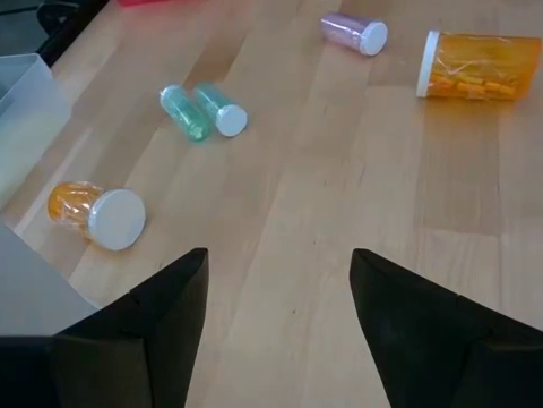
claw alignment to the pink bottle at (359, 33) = 9.1 centimetres right; 9.1 centimetres up
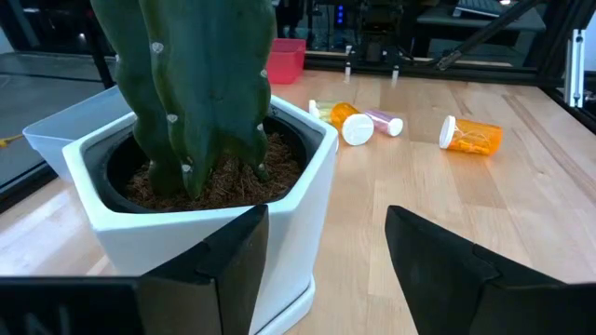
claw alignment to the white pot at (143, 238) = 6.8 centimetres left; 0.6 centimetres down
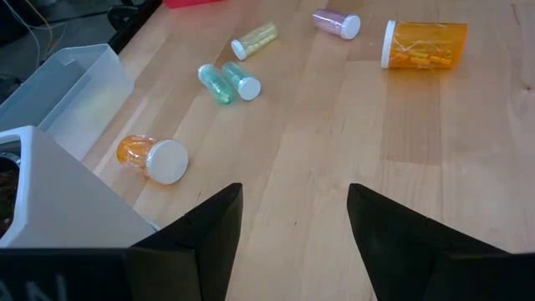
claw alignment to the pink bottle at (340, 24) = 7.7 centimetres right; 9.2 centimetres up
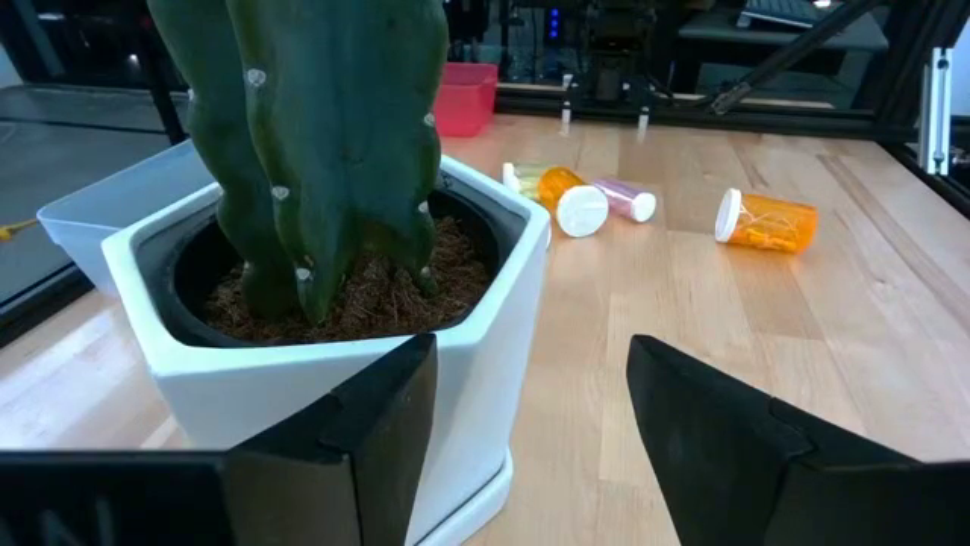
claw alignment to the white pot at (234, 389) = 6.8 centimetres left; 0.6 centimetres down
